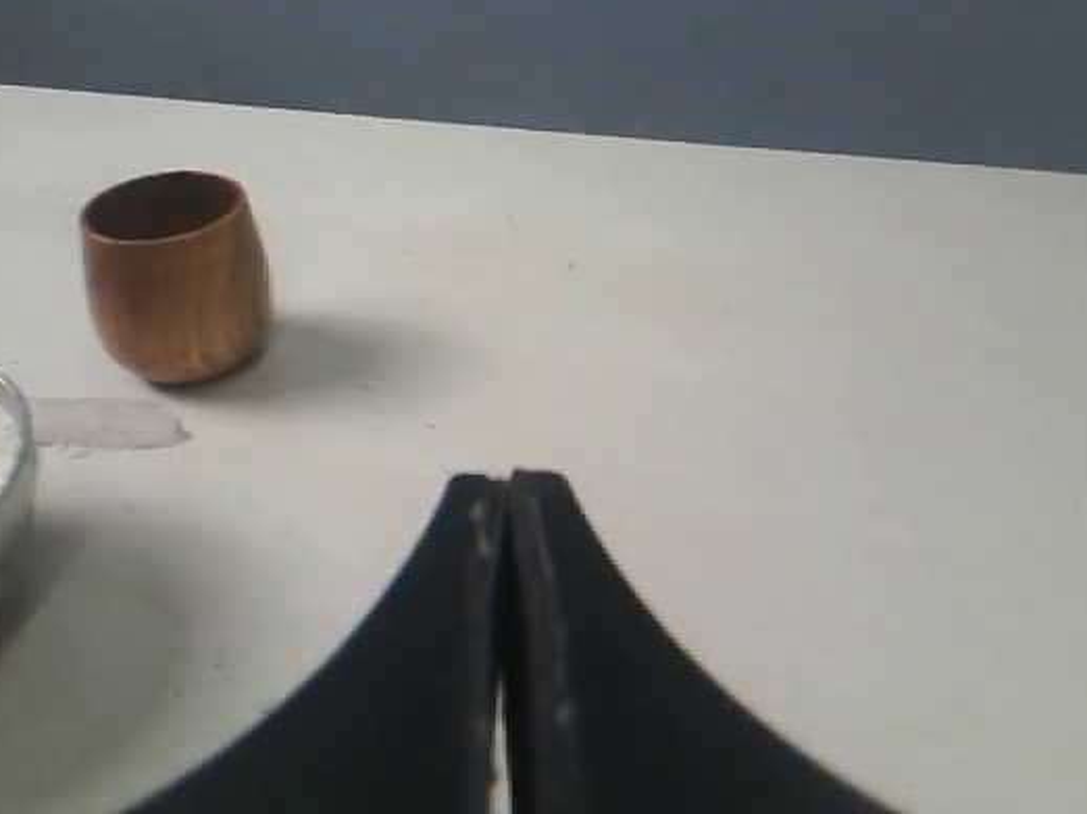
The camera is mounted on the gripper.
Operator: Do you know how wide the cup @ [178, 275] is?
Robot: The cup @ [178, 275]: about 7.1 centimeters.
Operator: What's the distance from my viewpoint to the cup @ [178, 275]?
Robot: Its depth is about 40.8 centimeters.
